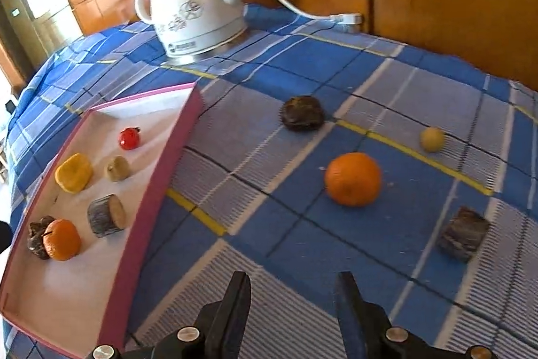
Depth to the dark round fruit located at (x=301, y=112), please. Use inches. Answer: 10.2 in
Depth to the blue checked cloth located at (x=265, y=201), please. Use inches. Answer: 9.0 in
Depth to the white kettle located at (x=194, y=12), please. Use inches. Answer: 13.1 in
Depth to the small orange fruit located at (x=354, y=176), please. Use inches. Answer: 7.7 in
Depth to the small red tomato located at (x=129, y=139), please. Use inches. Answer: 10.7 in
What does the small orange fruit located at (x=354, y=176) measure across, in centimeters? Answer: 4.1 cm
